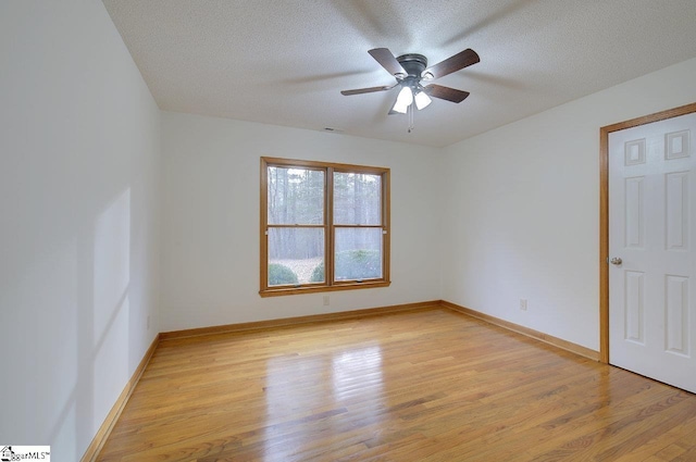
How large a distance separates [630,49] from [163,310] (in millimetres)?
4893

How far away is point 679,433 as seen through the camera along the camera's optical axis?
1.87m

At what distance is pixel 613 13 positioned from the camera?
1.85 m

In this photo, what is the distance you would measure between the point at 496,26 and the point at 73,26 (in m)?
2.38

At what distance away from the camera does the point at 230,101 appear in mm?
3162

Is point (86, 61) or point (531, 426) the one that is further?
point (531, 426)

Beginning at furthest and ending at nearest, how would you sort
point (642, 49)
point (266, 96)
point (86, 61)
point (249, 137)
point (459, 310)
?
1. point (459, 310)
2. point (249, 137)
3. point (266, 96)
4. point (642, 49)
5. point (86, 61)

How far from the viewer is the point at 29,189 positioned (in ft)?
3.66

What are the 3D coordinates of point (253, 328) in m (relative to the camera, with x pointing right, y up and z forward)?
(-1.18, -1.23, 3.78)

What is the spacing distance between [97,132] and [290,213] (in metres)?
2.47

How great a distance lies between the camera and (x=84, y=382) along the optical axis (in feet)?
5.08

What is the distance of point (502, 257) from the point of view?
3947mm

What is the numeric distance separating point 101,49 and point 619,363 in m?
4.62

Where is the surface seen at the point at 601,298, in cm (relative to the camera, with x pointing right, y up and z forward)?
(243, -65, 288)

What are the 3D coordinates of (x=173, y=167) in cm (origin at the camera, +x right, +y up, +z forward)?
(-201, 73, 347)

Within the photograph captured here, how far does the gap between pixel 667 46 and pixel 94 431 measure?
14.7 ft

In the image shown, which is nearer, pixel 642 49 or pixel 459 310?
pixel 642 49

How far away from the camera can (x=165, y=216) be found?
3434 mm

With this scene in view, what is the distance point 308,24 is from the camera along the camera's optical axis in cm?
197

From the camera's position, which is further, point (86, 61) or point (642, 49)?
point (642, 49)

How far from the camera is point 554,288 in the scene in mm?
3326

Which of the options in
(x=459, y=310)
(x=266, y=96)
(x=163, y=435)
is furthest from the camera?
(x=459, y=310)

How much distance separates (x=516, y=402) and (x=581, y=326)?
4.77 feet
